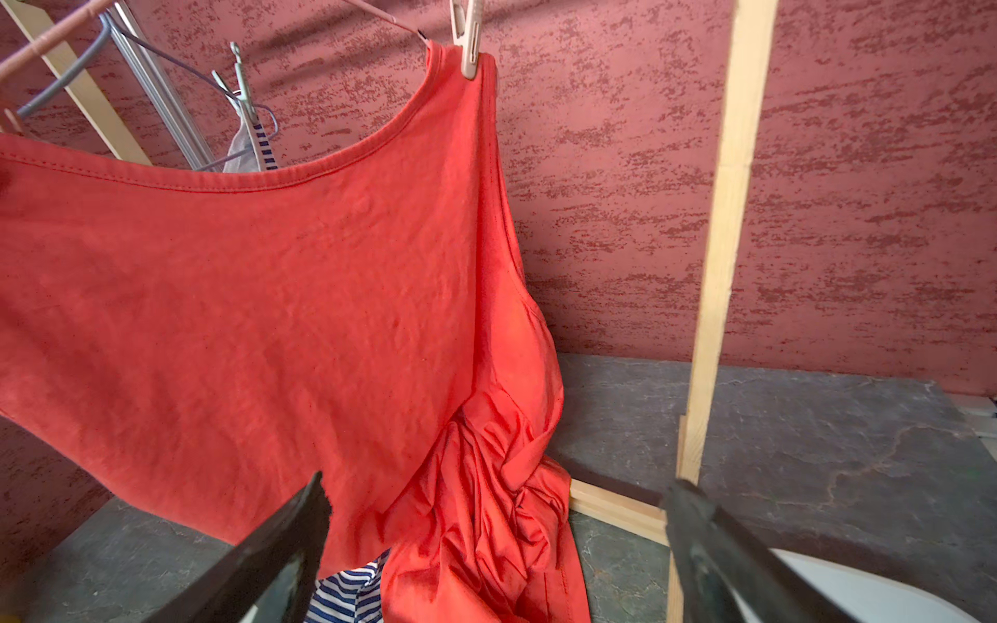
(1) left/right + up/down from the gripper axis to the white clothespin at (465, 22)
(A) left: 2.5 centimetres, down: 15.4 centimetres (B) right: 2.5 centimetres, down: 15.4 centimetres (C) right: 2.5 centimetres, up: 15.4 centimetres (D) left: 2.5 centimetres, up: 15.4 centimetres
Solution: (D) left: 2.5 centimetres, up: 15.4 centimetres
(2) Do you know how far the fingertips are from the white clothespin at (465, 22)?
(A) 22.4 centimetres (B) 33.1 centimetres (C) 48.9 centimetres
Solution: (B) 33.1 centimetres
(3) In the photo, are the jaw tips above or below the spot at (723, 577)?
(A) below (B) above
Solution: (B) above
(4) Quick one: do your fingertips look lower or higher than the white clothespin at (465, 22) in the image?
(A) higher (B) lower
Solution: (B) lower
